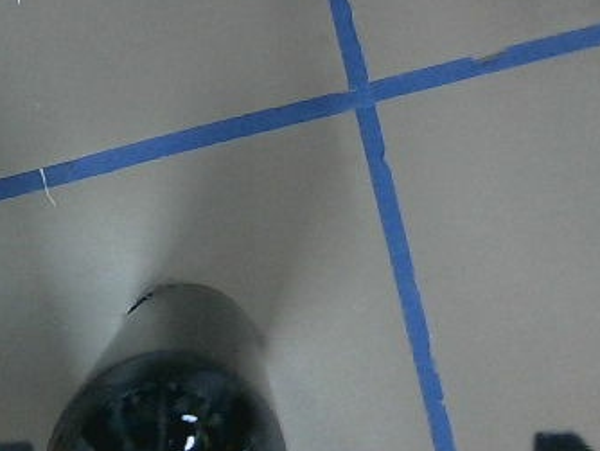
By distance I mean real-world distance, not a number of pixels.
* **est. distance pixel (189, 141) to pixel (482, 160):** 0.138 m
* **distance pixel (428, 448) to pixel (135, 369):** 0.208 m
* **depth reading for pixel (428, 448):** 0.412 m
* **pixel (566, 282) observed depth:** 0.410 m
